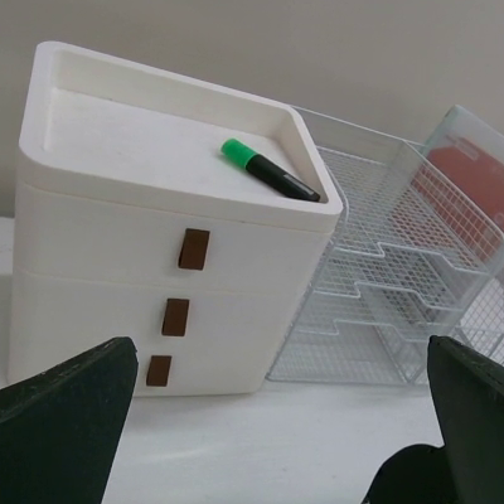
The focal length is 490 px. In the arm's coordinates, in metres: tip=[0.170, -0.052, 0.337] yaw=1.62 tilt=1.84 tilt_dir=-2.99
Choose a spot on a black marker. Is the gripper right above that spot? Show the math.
Black marker: pixel (245, 156)
Where the gripper would land: below the picture
Offset right in the picture ~ -0.019 m
Offset up in the picture ~ 0.345 m
Picture right, in the arm's axes = (cos(yaw), sin(yaw)) = (cos(1.62), sin(1.62)) = (-0.049, 0.999)
Picture up, in the arm's axes = (-sin(yaw), cos(yaw)) = (-0.999, -0.049)
Move = offset right * picture right + offset up * picture up = -0.019 * (-0.049, 0.999) + 0.345 * (-0.999, -0.049) = (-0.344, -0.036) m
New position = tip + move = (0.170, -0.052) + (-0.344, -0.036) = (-0.174, -0.088) m
Length of the move = sqrt((-0.344)**2 + (-0.036)**2) = 0.346 m
Lined up (within 0.02 m)? 0.346 >= 0.02, so no
